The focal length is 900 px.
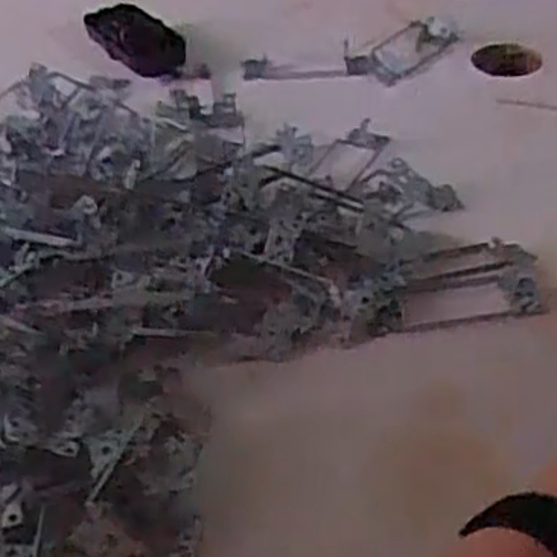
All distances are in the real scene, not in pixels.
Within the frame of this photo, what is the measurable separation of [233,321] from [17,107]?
0.296 m

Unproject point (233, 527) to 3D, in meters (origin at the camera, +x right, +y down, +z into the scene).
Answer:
(-0.022, 0.122, 0.434)

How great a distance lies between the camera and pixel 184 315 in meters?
0.516

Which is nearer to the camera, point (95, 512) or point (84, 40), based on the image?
point (95, 512)

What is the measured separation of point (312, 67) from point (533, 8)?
0.716ft

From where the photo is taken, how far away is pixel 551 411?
0.465 meters

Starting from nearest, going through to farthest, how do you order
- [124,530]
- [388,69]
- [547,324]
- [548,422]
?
1. [124,530]
2. [548,422]
3. [547,324]
4. [388,69]

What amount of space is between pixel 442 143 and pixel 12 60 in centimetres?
36.2

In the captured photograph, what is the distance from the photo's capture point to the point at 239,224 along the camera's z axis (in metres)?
0.552

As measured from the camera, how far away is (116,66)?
766 mm

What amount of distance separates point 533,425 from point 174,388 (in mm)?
193

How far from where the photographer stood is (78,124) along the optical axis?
686mm

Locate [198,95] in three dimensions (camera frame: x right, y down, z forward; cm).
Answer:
(-6.2, -14.4, 72.8)

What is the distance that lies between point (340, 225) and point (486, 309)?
0.356ft

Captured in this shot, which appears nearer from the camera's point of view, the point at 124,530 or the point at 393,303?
the point at 124,530

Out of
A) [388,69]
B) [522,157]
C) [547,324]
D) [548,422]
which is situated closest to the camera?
[548,422]

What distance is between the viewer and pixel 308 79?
0.740 m

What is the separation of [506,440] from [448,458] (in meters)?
0.032

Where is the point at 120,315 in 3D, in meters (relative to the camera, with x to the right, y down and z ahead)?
(-0.087, 0.021, 0.506)

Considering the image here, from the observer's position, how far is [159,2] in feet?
4.186

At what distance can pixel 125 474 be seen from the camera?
0.423 metres

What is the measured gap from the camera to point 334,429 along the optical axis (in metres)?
0.474

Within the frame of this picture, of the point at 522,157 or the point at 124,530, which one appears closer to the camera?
the point at 124,530
